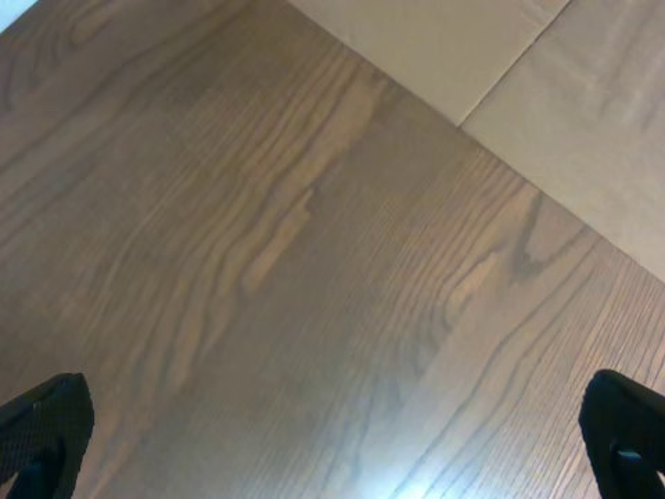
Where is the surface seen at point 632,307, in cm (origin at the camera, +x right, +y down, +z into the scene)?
(32.5, 6.2, 47.8)

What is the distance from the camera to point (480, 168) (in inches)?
19.00

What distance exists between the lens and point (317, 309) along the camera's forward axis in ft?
1.424

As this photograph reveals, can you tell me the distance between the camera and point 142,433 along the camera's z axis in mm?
395

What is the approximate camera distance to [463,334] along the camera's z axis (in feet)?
1.470

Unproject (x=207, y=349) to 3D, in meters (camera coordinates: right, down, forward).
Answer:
(-0.115, 0.092, 0.415)

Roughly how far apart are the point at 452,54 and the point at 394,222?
0.544ft

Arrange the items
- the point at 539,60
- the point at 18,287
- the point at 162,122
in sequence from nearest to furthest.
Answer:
the point at 539,60, the point at 18,287, the point at 162,122

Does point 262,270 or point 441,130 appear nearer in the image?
point 262,270

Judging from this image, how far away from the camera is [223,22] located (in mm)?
475

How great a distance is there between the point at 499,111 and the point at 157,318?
1.237 feet

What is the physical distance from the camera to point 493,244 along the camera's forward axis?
0.469 m

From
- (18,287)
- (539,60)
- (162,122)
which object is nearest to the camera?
(539,60)

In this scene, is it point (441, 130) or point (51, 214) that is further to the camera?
point (441, 130)

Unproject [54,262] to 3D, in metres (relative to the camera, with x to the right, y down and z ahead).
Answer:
(-0.253, 0.012, 0.411)

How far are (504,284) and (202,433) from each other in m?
0.326

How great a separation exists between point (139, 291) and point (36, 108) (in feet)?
0.675

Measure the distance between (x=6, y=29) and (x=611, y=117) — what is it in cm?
56.4

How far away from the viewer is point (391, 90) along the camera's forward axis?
0.485 metres

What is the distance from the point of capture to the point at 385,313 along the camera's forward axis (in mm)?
442

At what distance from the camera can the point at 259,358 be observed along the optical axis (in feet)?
1.376

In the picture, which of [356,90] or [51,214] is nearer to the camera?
[51,214]

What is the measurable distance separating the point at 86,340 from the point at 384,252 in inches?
11.30
